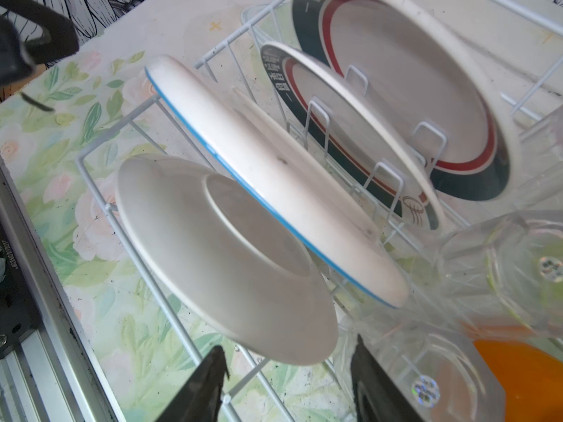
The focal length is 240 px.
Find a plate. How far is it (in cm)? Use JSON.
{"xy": [253, 147], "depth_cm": 7.9}
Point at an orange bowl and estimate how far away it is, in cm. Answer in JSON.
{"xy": [548, 393], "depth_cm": 14.3}
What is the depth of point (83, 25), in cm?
43.1
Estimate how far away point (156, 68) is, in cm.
9.2
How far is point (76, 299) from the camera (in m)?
0.273
